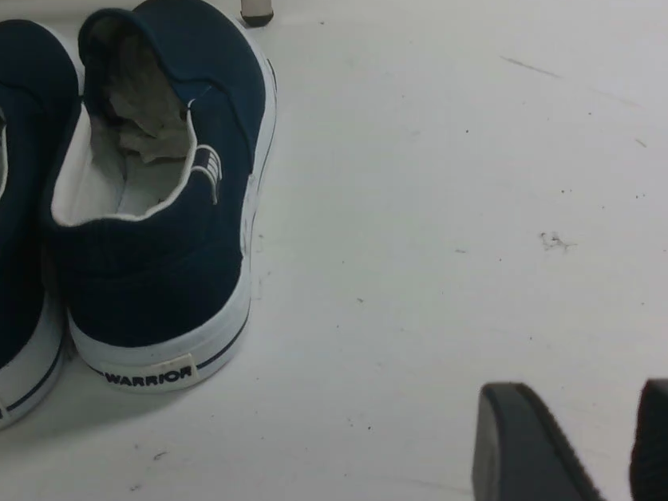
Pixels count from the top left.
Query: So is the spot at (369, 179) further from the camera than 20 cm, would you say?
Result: yes
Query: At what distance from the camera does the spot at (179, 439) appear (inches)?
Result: around 10.2 in
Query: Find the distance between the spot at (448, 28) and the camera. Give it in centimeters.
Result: around 47.5 cm
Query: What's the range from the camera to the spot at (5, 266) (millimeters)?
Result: around 236 mm
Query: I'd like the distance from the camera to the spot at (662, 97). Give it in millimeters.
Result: around 410 mm
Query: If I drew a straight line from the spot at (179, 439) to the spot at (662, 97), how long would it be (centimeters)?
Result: around 31.6 cm
